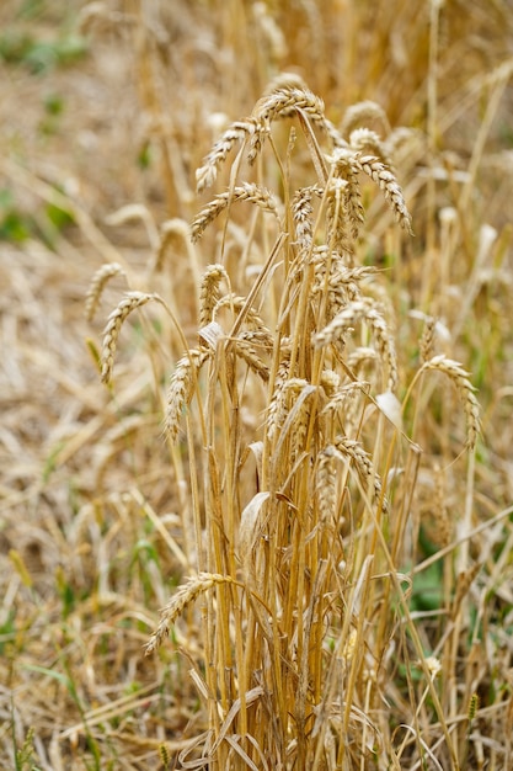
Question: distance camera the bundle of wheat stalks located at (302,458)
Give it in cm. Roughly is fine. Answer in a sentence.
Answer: The distance from the camera to the bundle of wheat stalks located at (302,458) is 115 cm.

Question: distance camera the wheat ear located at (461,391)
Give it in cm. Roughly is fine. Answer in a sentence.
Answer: The distance from the camera to the wheat ear located at (461,391) is 118 cm.

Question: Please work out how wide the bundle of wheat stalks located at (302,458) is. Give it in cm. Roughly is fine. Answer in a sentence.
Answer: Measured across, the bundle of wheat stalks located at (302,458) comes to 28 cm.

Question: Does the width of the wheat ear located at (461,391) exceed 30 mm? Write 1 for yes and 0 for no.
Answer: 0

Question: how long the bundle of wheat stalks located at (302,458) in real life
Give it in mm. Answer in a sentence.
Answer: The physical length of the bundle of wheat stalks located at (302,458) comes to roughly 643 mm.

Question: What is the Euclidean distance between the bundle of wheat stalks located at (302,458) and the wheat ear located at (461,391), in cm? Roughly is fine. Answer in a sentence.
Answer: The real-world distance between the bundle of wheat stalks located at (302,458) and the wheat ear located at (461,391) is approximately 16 cm.

